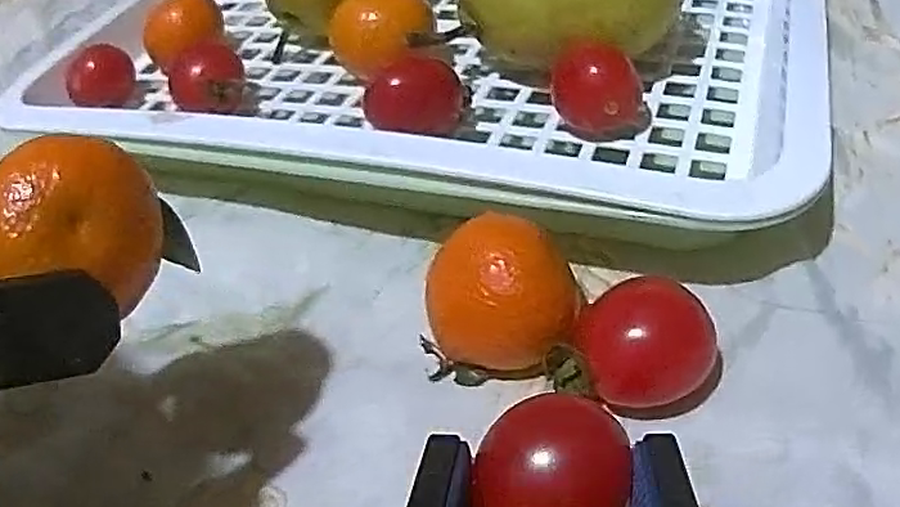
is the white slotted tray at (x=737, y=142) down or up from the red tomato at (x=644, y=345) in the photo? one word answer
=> up
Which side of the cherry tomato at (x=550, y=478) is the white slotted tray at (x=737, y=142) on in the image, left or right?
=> right
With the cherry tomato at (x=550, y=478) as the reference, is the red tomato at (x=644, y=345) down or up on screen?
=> up
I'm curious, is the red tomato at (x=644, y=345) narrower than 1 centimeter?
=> No.
